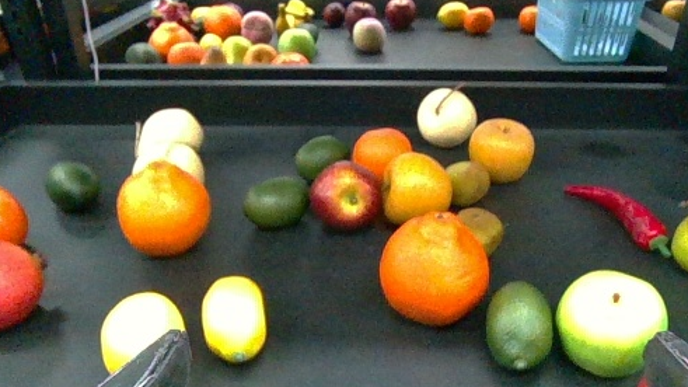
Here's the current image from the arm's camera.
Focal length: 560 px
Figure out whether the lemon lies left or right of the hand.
left

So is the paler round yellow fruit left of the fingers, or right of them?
left

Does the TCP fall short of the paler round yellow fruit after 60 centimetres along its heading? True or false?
false

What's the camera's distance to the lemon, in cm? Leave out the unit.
48.4

